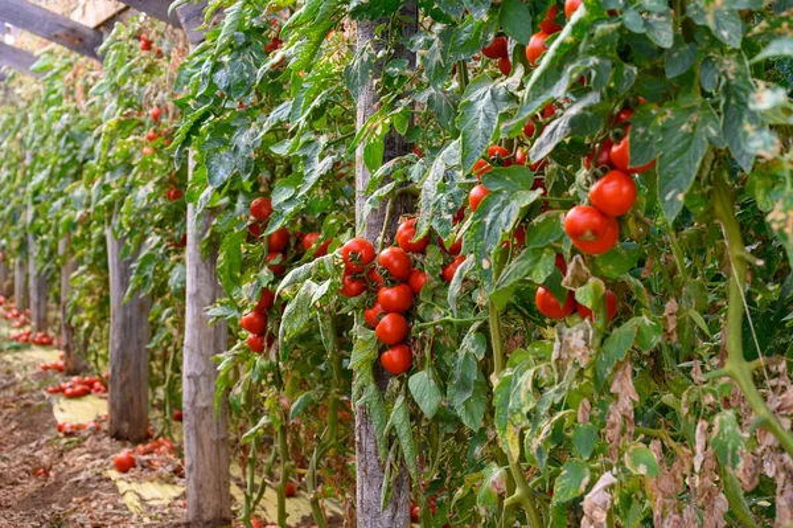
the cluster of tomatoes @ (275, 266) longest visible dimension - 1.1 feet
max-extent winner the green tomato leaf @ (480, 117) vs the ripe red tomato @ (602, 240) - The green tomato leaf
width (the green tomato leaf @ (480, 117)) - 0.2 feet
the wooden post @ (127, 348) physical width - 0.4 feet
